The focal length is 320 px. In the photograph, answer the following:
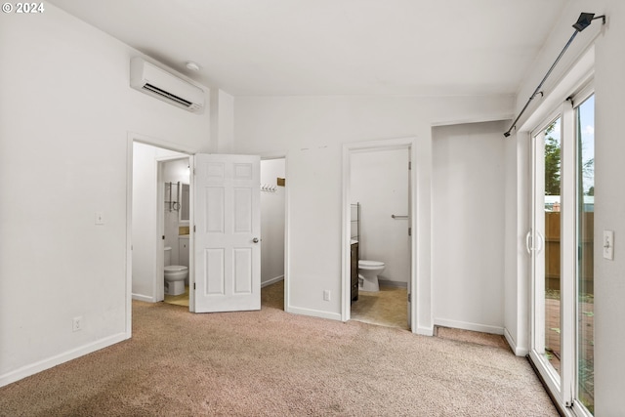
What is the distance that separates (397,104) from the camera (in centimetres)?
333

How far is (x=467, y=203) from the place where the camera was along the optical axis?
10.8 ft

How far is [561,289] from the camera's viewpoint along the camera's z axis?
6.65 feet

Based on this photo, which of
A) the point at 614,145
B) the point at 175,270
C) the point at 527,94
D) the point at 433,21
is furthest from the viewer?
the point at 175,270

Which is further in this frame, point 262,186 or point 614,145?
point 262,186

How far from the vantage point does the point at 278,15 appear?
2207 mm

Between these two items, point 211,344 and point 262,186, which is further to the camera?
point 262,186

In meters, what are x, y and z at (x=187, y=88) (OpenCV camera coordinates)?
(-1.33, -1.27, 3.43)

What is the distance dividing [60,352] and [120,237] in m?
0.97

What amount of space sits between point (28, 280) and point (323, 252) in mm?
2540

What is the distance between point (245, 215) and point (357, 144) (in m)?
1.57

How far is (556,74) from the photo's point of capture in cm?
186

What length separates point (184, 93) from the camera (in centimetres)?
338

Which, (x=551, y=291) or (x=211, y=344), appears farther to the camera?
(x=211, y=344)

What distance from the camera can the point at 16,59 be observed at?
2.22 m

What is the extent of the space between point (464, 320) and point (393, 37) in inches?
109

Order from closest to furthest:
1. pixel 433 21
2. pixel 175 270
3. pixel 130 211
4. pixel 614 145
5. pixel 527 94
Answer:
pixel 614 145 → pixel 433 21 → pixel 527 94 → pixel 130 211 → pixel 175 270

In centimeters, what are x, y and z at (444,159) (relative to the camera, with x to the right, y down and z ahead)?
(139, -51, 339)

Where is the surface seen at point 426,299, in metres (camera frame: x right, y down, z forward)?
(1.12, 0.89, 3.18)

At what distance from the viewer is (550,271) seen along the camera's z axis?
2391 millimetres

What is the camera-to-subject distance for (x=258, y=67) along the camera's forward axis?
10.2 ft

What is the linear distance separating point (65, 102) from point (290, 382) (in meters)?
2.70

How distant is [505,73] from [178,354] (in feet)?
11.5
